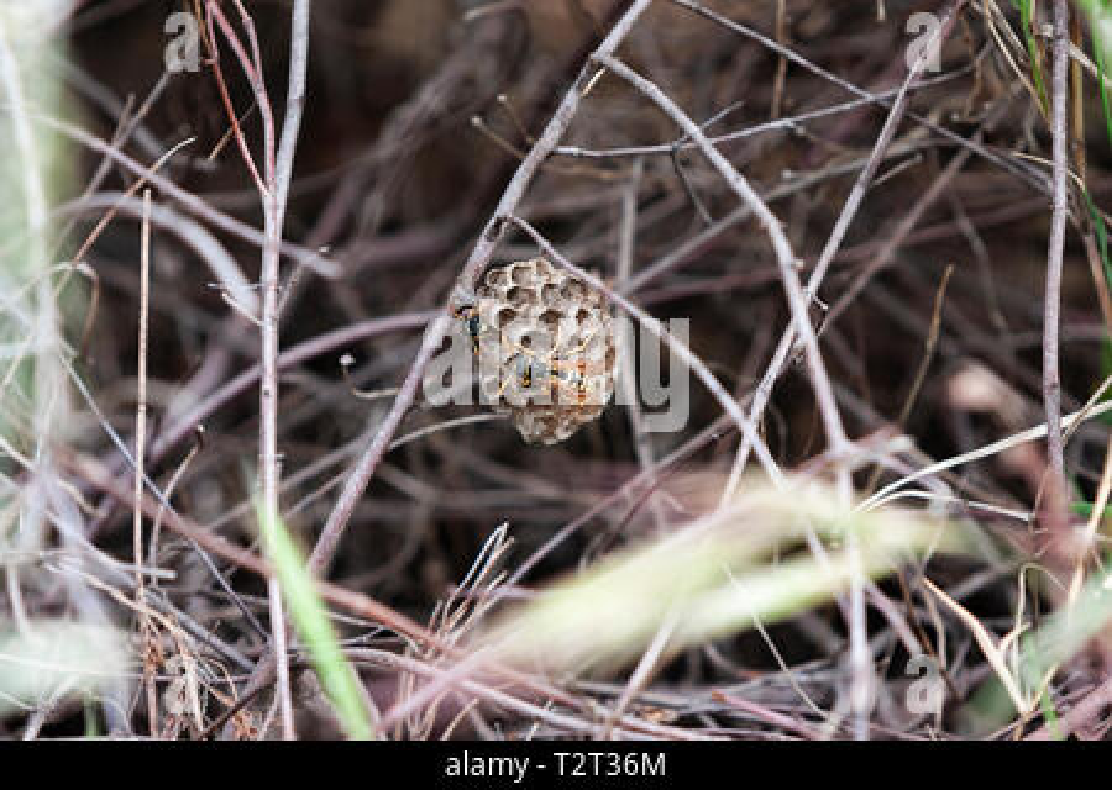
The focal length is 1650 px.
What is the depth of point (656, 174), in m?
0.46
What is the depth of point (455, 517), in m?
0.48
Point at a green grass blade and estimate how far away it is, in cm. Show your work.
Pixel: (315, 628)
Endpoints: (260, 504), (364, 739)
Size in the image = sqrt((364 - 260)^2 + (739 - 504)^2) = 257 px
Real size ≈ 5.0 cm
Distance from the camera = focal length * real size / size in the image = 1650 * 5.0 / 257 = 32.1 cm
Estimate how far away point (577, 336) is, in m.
0.34
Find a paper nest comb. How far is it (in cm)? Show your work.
Pixel: (544, 349)
Endpoints: (522, 262), (564, 438)
Size in the image = sqrt((564 - 522)^2 + (438 - 262)^2) = 181 px
Real size ≈ 3.7 cm
Distance from the camera = focal length * real size / size in the image = 1650 * 3.7 / 181 = 33.7 cm
